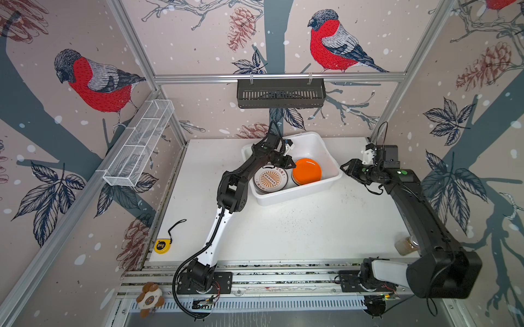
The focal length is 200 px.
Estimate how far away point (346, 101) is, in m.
1.08
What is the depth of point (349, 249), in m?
0.83
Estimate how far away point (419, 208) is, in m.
0.48
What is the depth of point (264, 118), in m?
1.16
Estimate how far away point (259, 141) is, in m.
0.90
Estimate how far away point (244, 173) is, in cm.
70.2
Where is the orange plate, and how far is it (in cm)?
(306, 170), 102.6 cm
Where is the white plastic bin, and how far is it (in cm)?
(312, 145), 111.9 cm
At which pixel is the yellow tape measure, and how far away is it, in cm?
(161, 246), 82.1 cm
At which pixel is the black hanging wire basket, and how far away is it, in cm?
(256, 94), 95.5 cm
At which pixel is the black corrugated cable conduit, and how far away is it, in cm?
(199, 253), 66.0 cm
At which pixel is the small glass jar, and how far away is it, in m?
(408, 244), 0.758 m
